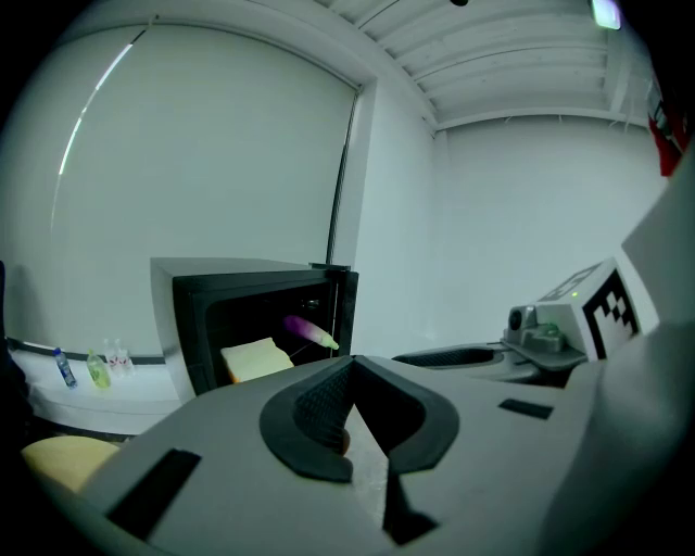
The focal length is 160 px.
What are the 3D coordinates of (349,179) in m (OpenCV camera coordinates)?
(-0.002, -0.659, 1.033)

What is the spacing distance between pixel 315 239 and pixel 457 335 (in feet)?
5.07

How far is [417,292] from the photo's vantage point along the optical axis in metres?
1.48

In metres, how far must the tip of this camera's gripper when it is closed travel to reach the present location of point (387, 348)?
1.38

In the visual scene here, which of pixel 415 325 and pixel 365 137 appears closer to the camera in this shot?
pixel 365 137

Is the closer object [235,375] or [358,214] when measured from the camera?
[235,375]

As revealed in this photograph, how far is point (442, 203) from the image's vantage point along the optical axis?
4.875 feet

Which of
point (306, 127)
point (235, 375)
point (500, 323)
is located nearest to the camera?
point (235, 375)

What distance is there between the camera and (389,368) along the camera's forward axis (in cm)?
8.5

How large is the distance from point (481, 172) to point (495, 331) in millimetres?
1493

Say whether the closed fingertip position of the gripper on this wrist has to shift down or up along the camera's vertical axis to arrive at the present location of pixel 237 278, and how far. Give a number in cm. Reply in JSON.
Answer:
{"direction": "up", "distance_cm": 4.9}

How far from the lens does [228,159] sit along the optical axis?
61.1 centimetres

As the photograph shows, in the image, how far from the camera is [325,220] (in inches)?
42.12

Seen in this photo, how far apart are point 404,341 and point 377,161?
153.9cm

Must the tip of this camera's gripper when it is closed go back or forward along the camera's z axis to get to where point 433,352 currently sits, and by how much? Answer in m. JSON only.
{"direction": "forward", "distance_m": 0.035}

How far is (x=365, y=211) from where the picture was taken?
0.96 m

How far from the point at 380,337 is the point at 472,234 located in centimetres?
125.8

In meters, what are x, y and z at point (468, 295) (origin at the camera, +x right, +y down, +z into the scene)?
(1.107, 0.189, 1.327)

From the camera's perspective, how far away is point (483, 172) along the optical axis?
3.768ft

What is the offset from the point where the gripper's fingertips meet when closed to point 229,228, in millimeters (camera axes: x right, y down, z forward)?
(-610, -290, 593)

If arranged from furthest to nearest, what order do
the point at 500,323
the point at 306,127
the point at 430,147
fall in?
the point at 430,147
the point at 500,323
the point at 306,127

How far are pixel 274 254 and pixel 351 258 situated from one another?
0.46 metres

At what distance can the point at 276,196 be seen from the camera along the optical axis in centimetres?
82.5

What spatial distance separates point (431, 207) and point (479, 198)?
0.48 meters

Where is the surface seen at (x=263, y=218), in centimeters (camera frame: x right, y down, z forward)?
(-46.7, -30.9, 80.6)

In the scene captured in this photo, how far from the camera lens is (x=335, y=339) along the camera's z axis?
46.4cm
